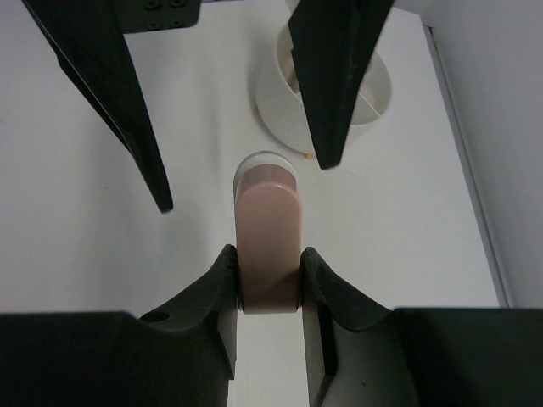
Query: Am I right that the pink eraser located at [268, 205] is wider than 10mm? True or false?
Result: true
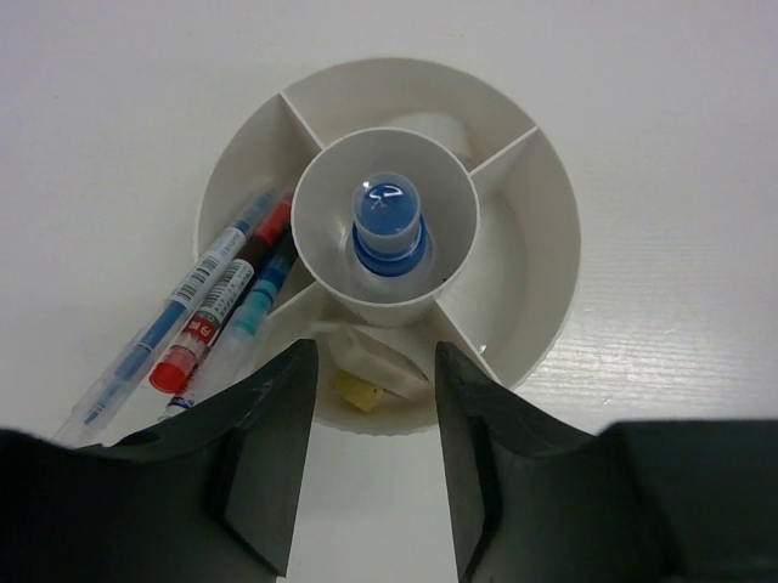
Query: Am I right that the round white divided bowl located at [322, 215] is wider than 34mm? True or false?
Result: true
